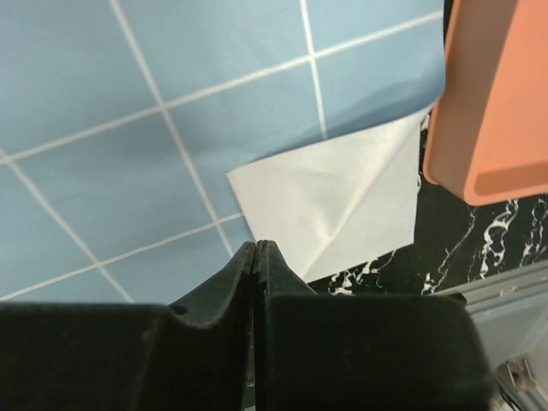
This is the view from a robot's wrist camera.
Can you tell me which is farther away, the point at (299, 53) or the point at (523, 223)? Answer in a sentence.
The point at (523, 223) sits farther back.
Give me the range from the camera to the point at (303, 152). Tell me briefly.
Close to 20.6 cm.
Depth difference? the point at (524, 203) vs. the point at (88, 270). Tell me briefly.
by 8.2 cm
For the log: distance between the point at (303, 152) and the point at (195, 84)? Tell me briefly.
Close to 7.4 cm.
